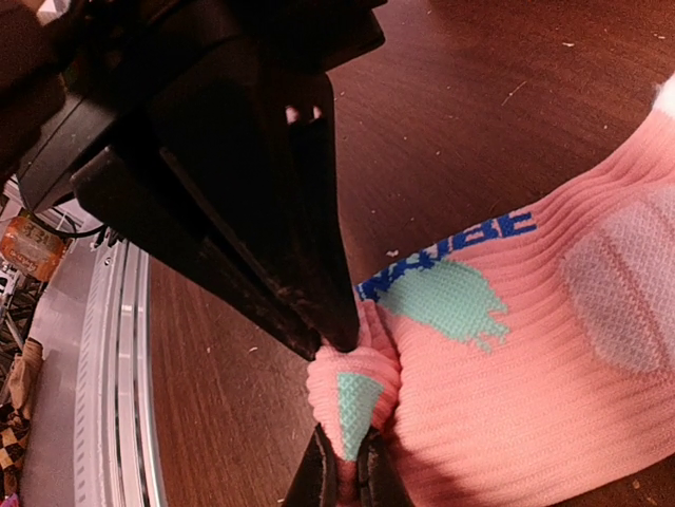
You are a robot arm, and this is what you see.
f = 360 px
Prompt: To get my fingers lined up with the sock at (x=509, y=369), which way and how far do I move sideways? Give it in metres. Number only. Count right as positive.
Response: 0.04

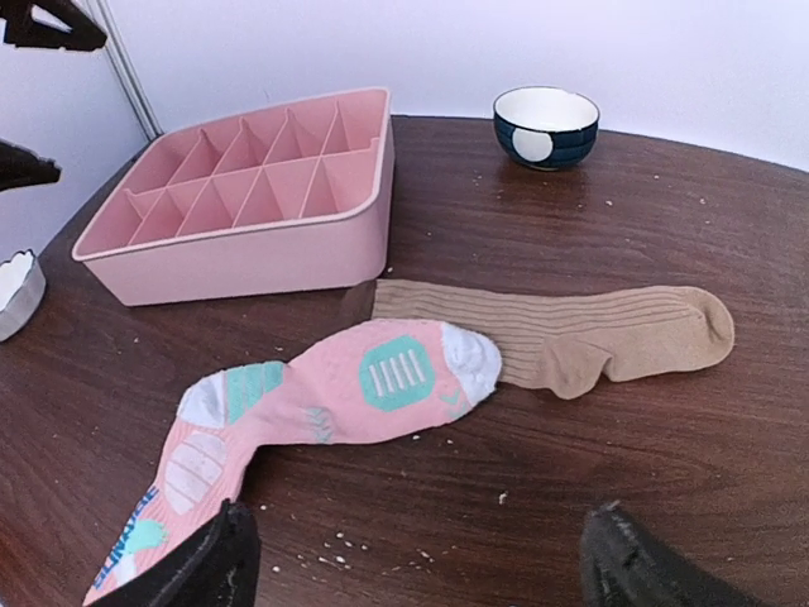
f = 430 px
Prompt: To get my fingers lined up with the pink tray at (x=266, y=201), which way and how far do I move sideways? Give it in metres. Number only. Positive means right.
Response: -0.14

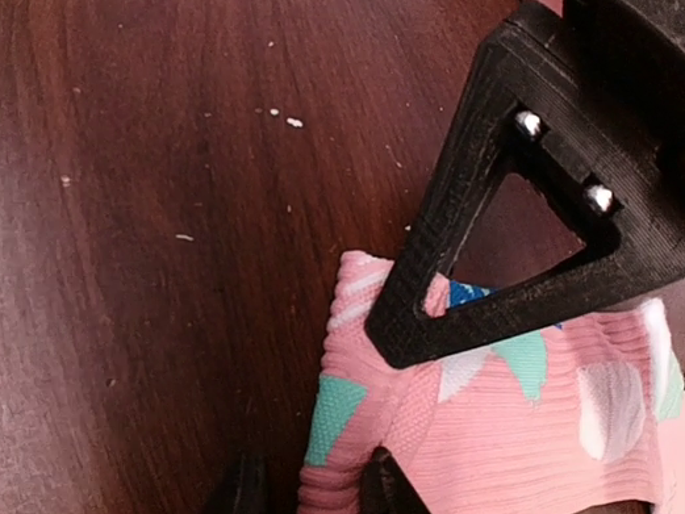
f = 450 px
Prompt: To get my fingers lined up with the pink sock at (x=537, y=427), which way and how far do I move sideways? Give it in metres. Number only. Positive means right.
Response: 0.07

